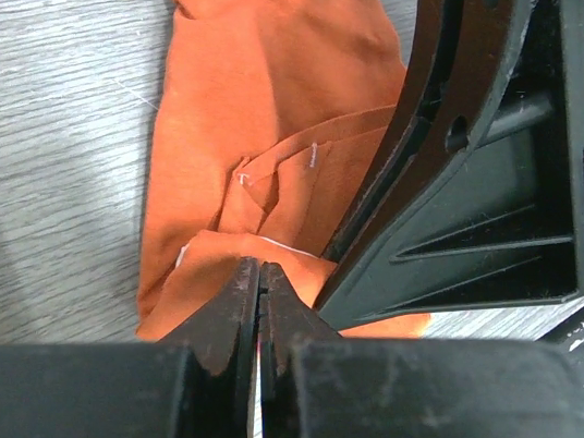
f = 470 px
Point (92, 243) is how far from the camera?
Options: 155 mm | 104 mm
155 mm
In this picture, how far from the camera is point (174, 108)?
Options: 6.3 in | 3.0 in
6.3 in
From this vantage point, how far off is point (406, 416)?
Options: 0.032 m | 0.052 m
0.032 m
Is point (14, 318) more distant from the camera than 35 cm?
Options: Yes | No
No
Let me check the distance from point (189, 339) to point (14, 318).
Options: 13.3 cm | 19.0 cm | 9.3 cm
9.3 cm
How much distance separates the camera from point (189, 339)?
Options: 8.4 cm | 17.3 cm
8.4 cm
